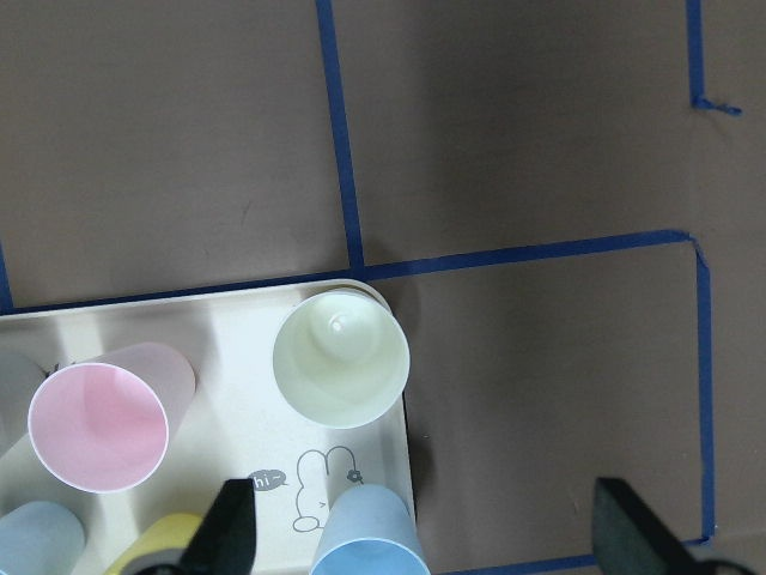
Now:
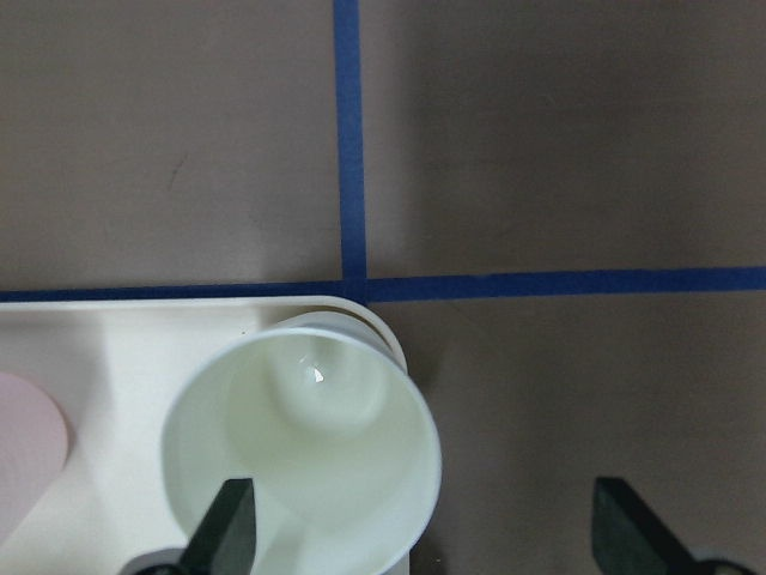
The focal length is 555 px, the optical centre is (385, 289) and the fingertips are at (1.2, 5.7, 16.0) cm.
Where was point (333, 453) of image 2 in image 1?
[355, 370]
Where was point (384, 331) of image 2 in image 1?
[378, 296]
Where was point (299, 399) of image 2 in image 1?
[332, 342]
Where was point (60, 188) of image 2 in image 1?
[176, 228]
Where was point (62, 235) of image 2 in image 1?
[180, 256]
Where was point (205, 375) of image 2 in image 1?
[283, 329]
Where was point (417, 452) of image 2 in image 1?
[398, 362]
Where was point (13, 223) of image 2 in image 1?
[149, 252]
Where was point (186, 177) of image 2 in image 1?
[251, 216]
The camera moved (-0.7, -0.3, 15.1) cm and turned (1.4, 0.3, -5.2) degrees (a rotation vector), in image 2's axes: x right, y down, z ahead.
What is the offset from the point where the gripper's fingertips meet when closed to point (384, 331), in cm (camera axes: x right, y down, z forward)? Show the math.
Same point in image 1: (378, 296)
Lens distortion: small
Corrected for the turn = (378, 296) rotated by (-1.4, -0.3, 5.2) degrees = (374, 309)
Parallax in y = 309 − 331 = -22 px
Pixels from centre = 309 − 289 = 20 px
Depth = (focal length × move down − pixels from centre × move ahead) / parallax = (555 × (-0.3) − 20 × 15.1) / (-22) = (-166.5 − 302) / (-22) = -468.5 / (-22) = 21.3 cm
Right of the camera = (x − centre x) × depth / focal length = (384 − 385) × 21.3 / 555 = 0.0 cm
Down from the camera = (y − centre y) × depth / focal length = (331 − 289) × 21.3 / 555 = 1.6 cm
Offset = (right, down, depth) − fingertips = (0.0, 1.6, 21.3) − (1.2, 5.7, 16.0) = (-1.2, -4.1, 5.3) cm
Between the fingers? no
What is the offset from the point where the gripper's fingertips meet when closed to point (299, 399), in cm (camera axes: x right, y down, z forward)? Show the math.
Same point in image 1: (332, 342)
Lens distortion: small
Corrected for the turn = (332, 342) rotated by (-1.4, -0.3, 5.2) degrees = (324, 351)
Parallax in y = 351 − 399 = -48 px
Pixels from centre = 351 − 289 = 62 px
Depth = (focal length × move down − pixels from centre × move ahead) / parallax = (555 × (-0.3) − 62 × 15.1) / (-48) = (-166.5 − 936.2) / (-48) = -1102.7 / (-48) = 23.0 cm
Right of the camera = (x − centre x) × depth / focal length = (299 − 385) × 23.0 / 555 = -3.6 cm
Down from the camera = (y − centre y) × depth / focal length = (399 − 289) × 23.0 / 555 = 4.6 cm
Offset = (right, down, depth) − fingertips = (-3.6, 4.6, 23.0) − (1.2, 5.7, 16.0) = (-4.8, -1.1, 7.0) cm
Between the fingers? no
